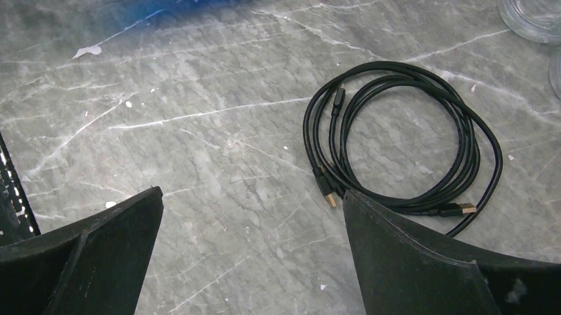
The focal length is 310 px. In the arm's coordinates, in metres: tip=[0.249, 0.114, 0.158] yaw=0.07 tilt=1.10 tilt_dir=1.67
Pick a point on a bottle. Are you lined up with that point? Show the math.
Bottle: at (528, 5)
Spot straight below the gripper: (264, 214)
Error right in the picture ≈ 0.282 m
Error up in the picture ≈ 0.221 m
Picture right, in the arm's axes = (cos(yaw), sin(yaw)) = (cos(0.07), sin(0.07)) = (0.998, 0.070)
Picture up, in the arm's axes = (-sin(yaw), cos(yaw)) = (-0.070, 0.998)
Move = error right × picture right + error up × picture up = 0.282 × (0.998, 0.070) + 0.221 × (-0.070, 0.998) = (0.266, 0.240) m
Target = tip + move = (0.249, 0.114) + (0.266, 0.240) = (0.515, 0.354) m
Length of the move = √(0.266² + 0.240²) = 0.358 m
Lined up (within 0.02 m)? 0.358 ≥ 0.02, so no
